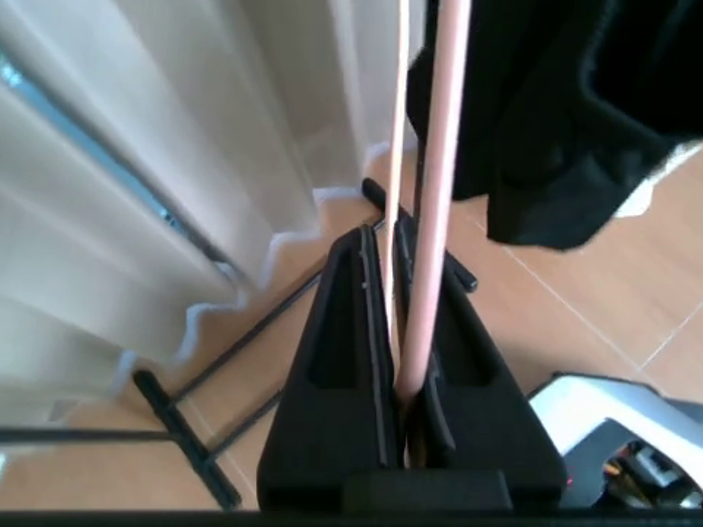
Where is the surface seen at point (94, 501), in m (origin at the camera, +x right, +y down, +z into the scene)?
(-0.614, 0.569, 1.129)

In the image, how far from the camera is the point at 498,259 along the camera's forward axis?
121.4cm

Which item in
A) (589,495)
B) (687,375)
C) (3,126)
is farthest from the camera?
(687,375)

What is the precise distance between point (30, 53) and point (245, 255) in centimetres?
65.5

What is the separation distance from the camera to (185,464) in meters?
1.13

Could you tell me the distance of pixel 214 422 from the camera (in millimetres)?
1148

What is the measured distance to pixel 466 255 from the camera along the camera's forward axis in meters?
1.23

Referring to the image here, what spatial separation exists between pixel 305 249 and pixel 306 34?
60.6 centimetres

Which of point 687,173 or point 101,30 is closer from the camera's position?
point 101,30

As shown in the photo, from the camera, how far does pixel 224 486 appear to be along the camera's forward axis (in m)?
1.08

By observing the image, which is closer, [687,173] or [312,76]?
[312,76]

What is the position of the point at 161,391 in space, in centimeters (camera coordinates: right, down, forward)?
(-46.8, 31.6, 117.4)

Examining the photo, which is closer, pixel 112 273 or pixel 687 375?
pixel 112 273

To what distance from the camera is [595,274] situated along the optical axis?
1178 mm

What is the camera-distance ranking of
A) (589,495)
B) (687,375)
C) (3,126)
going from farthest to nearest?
(687,375)
(589,495)
(3,126)

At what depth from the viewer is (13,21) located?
44.6 centimetres

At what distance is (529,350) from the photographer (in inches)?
44.63

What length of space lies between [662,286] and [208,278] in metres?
1.06

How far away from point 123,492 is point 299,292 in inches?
24.99

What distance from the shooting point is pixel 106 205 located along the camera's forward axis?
70.4 centimetres

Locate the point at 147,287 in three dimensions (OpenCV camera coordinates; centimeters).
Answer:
(-43.7, 5.1, 102.0)

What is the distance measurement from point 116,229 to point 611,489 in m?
0.98

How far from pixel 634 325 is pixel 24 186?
4.060 ft
